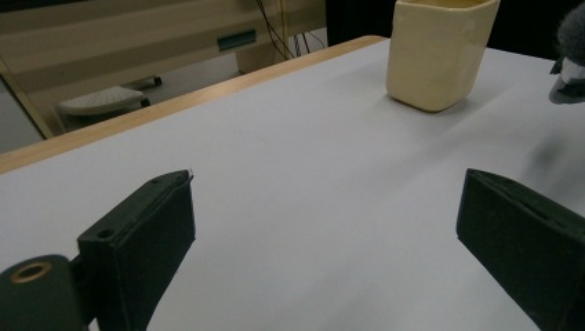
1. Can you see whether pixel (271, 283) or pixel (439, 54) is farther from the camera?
pixel (439, 54)
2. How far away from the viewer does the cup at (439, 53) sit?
about 29.6 centimeters
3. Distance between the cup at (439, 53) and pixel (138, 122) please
about 37.8 centimeters
